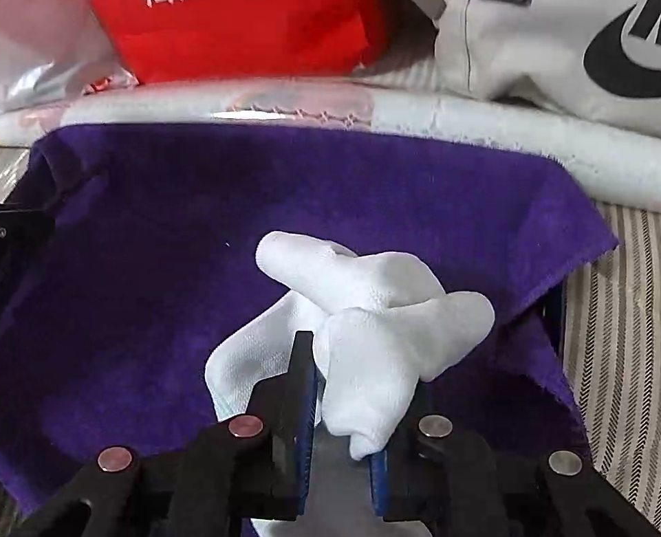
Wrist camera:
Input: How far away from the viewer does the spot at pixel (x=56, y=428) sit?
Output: It's 6.8 inches away.
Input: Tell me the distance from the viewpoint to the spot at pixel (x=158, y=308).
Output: The depth is 7.9 inches.
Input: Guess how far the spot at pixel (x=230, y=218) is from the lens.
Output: Maybe 8.7 inches.
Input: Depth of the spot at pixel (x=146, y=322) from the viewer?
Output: About 7.8 inches from the camera.
